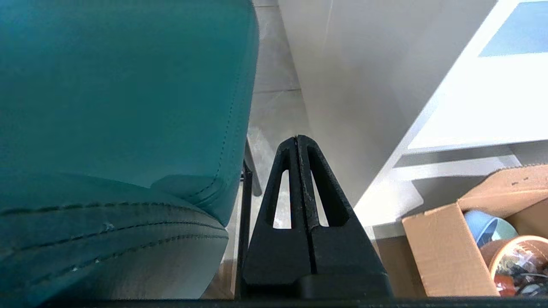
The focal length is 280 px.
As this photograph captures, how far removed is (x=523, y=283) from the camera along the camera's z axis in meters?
0.52

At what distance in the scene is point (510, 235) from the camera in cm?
57.7

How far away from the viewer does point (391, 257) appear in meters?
0.71

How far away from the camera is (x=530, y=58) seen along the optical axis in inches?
17.48

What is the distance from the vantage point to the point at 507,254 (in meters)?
0.53

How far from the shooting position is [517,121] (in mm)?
379

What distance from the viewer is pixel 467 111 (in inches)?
15.27
